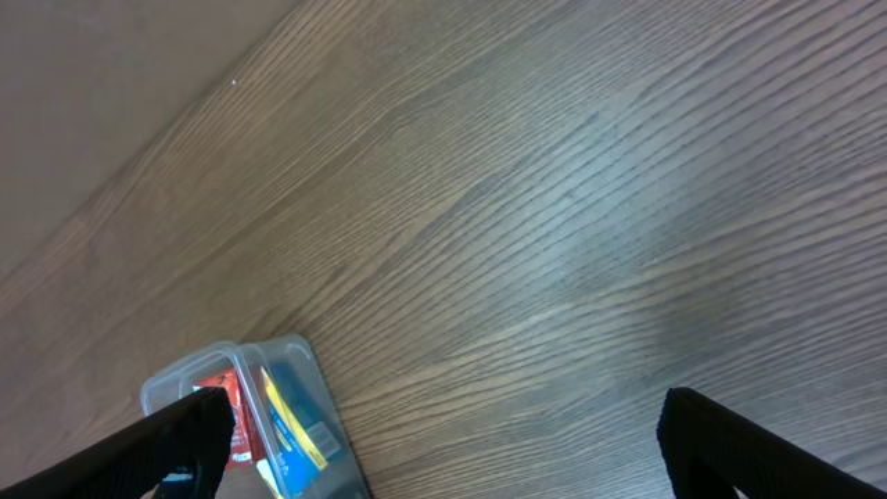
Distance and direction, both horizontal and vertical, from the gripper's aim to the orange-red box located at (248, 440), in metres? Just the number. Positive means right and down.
(-0.180, 0.265)
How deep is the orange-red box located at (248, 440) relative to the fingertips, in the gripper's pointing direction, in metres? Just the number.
0.232
